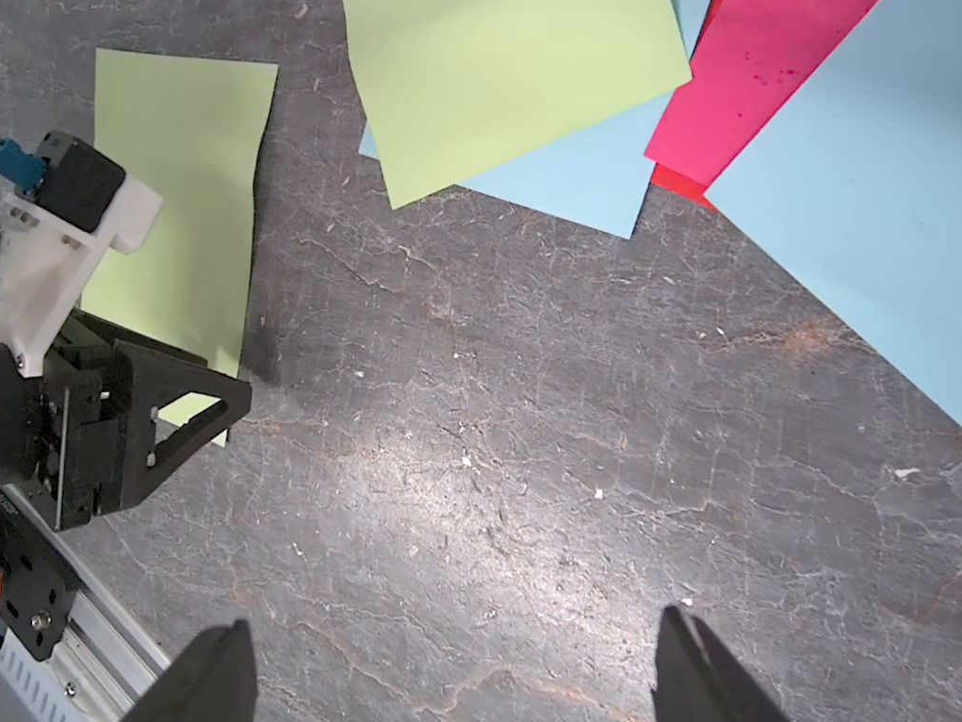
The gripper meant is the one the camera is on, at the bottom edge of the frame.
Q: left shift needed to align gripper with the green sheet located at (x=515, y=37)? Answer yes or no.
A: no
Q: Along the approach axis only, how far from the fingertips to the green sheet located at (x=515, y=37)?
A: about 10.0 inches
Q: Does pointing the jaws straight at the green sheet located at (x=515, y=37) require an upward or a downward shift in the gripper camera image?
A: up
